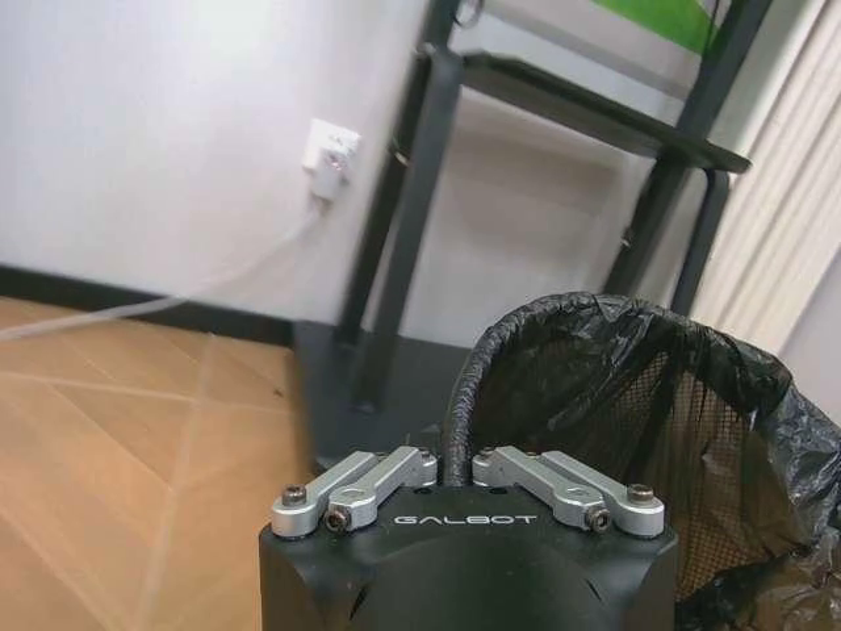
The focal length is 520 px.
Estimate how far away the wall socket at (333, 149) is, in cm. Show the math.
True size ~ 8.3 cm
Opposite edges: (307, 143), (354, 154)
Size in pixels = sqrt((354 - 307)**2 + (154 - 143)**2) = 48 px
Depth = focal length * true size / size in pixels = 520 * 8.3 / 48 = 89.9 cm
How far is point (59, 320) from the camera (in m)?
0.863
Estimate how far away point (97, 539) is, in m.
0.523
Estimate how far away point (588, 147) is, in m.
1.030
